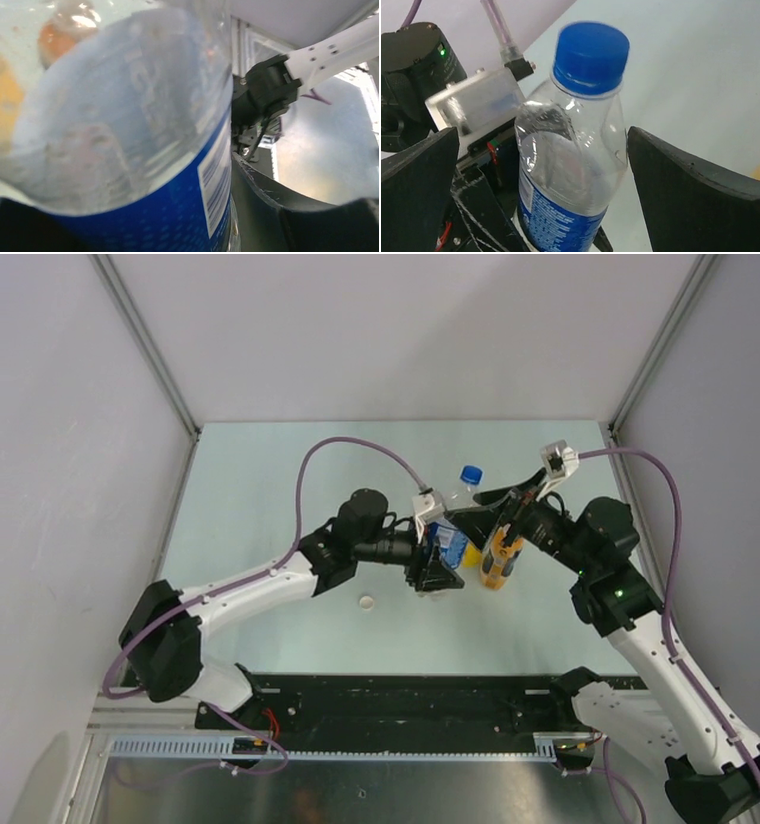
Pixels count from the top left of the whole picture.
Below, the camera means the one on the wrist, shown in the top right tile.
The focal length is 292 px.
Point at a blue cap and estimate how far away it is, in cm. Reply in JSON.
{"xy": [592, 57], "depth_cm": 10.6}
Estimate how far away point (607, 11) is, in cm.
81.0
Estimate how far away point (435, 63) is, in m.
0.216
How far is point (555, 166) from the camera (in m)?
0.150
